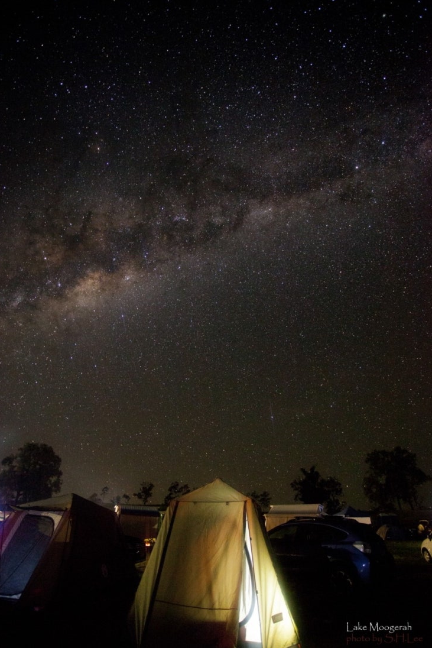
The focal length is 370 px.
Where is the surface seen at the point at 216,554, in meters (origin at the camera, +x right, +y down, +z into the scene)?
(0.01, 3.58, 5.69)

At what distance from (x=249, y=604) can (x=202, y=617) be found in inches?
28.0

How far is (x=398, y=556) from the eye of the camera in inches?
664

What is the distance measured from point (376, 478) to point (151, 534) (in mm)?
52858

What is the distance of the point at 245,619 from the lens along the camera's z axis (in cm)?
528

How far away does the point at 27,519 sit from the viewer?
8357 mm

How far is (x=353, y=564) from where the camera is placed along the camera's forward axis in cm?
798

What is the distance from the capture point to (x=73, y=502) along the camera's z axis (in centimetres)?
818

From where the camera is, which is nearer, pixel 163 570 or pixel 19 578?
pixel 163 570

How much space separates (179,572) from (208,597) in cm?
57

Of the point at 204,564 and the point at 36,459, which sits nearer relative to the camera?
the point at 204,564

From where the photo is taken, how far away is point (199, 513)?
611 cm

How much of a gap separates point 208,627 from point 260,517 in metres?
1.61

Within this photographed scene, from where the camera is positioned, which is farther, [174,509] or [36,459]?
[36,459]

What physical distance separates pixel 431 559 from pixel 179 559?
13.7m

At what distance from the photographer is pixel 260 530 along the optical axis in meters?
5.75

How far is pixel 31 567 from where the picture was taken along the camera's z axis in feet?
26.2

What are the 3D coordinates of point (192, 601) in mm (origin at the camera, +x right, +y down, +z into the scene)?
(-348, 4103, 5435)

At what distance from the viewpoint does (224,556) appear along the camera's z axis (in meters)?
5.66

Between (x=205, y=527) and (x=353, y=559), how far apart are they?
165 inches

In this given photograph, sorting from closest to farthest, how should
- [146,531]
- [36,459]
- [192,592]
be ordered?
1. [192,592]
2. [146,531]
3. [36,459]

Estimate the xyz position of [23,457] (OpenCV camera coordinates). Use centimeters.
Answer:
(-3690, 2572, 7098)

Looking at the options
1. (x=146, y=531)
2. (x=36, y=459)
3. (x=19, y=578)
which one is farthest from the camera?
(x=36, y=459)
